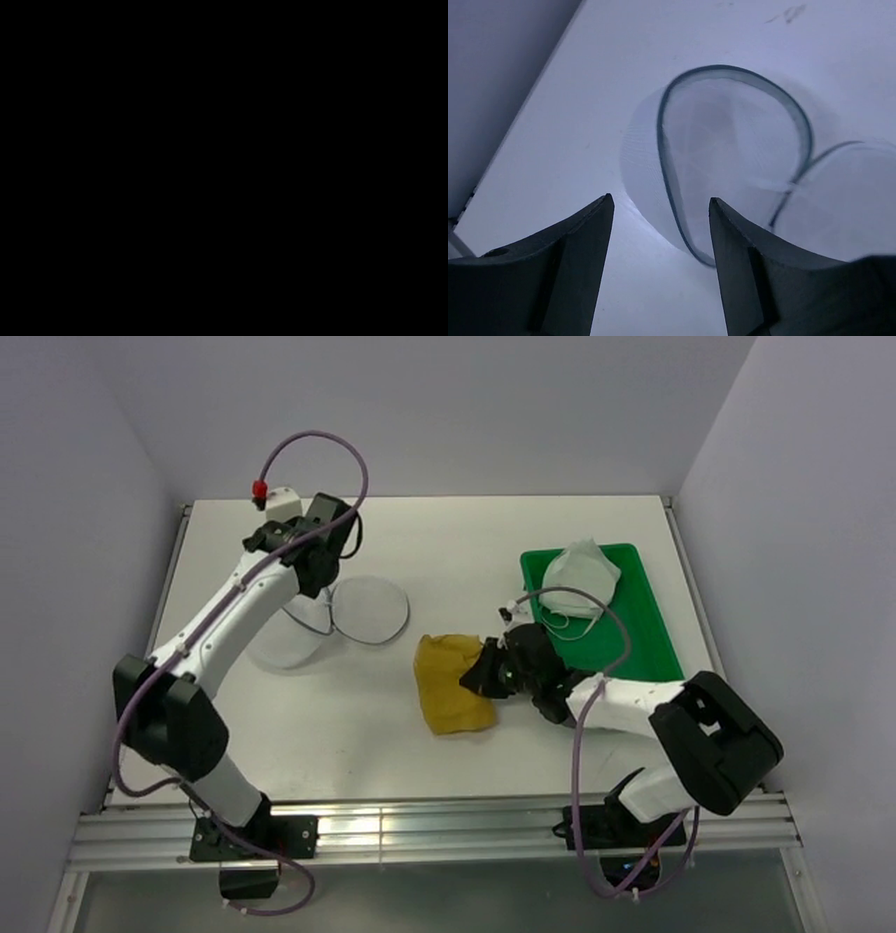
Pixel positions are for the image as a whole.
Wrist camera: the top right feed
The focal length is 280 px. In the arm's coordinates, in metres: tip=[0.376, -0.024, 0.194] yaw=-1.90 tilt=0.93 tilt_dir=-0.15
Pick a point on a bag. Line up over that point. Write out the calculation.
Bag: pixel (728, 155)
Spot straight below the gripper: (703, 188)
Error right in the picture ≈ 0.029 m
Error up in the picture ≈ 0.041 m
Picture right, in the arm's axes = (cos(yaw), sin(yaw)) = (cos(-1.90), sin(-1.90)) = (-0.323, -0.946)
Picture up, in the arm's axes = (-sin(yaw), cos(yaw)) = (0.946, -0.323)
Move = error right × picture right + error up × picture up = 0.029 × (-0.323, -0.946) + 0.041 × (0.946, -0.323) = (0.029, -0.041) m
Target = tip + move = (0.376, -0.024) + (0.029, -0.041) = (0.405, -0.065) m
Length of the move = √(0.029² + (-0.041)²) = 0.050 m
Lined up before moving (within 0.02 m)? 0.050 ≥ 0.02, so no
